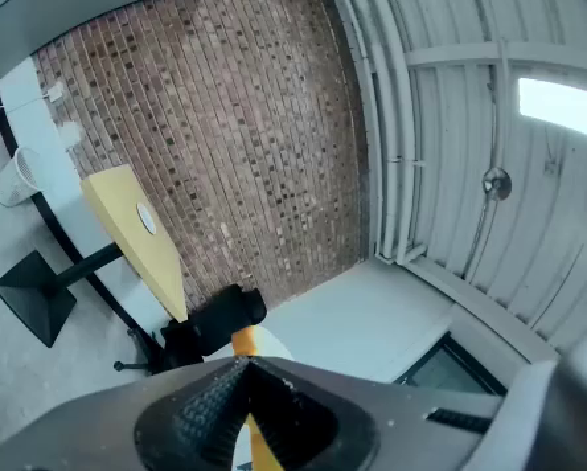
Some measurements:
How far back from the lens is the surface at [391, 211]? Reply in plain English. Looking through the camera, the surface at [391, 211] is about 194.0 centimeters away.
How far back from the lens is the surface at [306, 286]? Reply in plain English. Looking through the camera, the surface at [306, 286] is about 214.4 centimeters away.
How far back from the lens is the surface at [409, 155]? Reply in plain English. Looking through the camera, the surface at [409, 155] is about 155.5 centimeters away.
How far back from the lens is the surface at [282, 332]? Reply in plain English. Looking through the camera, the surface at [282, 332] is about 181.6 centimeters away.
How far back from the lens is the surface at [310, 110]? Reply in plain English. Looking through the camera, the surface at [310, 110] is about 149.8 centimeters away.
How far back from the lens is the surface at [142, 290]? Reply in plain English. Looking through the camera, the surface at [142, 290] is about 121.1 centimeters away.
